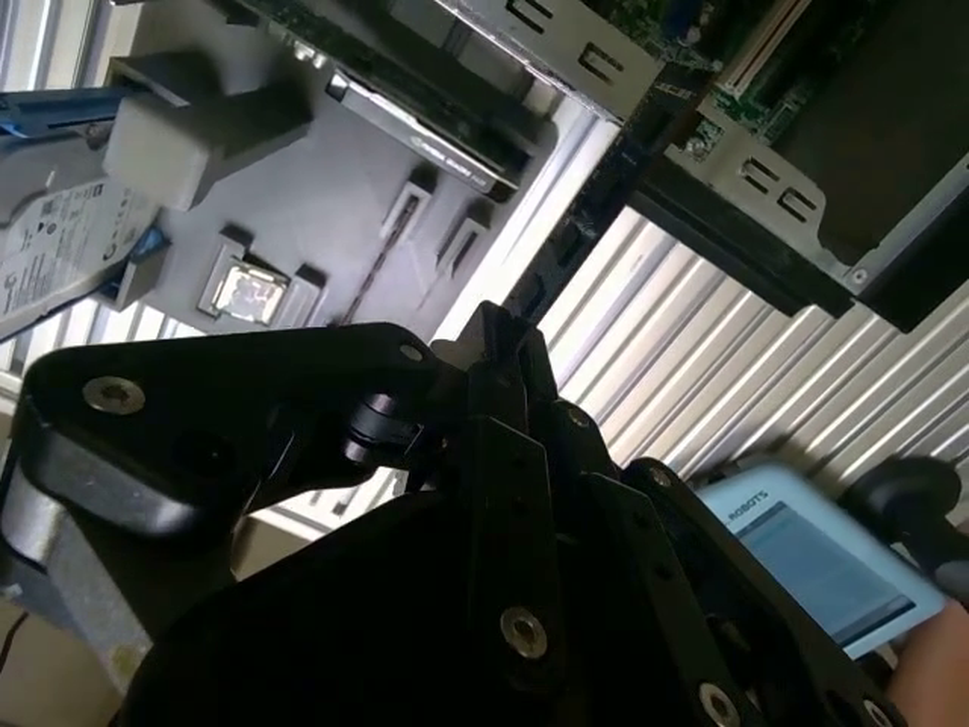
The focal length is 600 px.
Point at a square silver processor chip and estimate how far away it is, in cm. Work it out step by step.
Pixel: (250, 291)
Opposite edges: (220, 283), (277, 303)
Apparent size = sqrt((277 - 220)**2 + (303 - 283)**2) = 60 px
Physical size ~ 3.3 cm
Distance from the camera = focal length * physical size / apparent size = 600 * 3.3 / 60 = 33.0 cm
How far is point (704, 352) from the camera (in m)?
0.379
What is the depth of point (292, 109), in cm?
29.9
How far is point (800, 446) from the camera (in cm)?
41.4
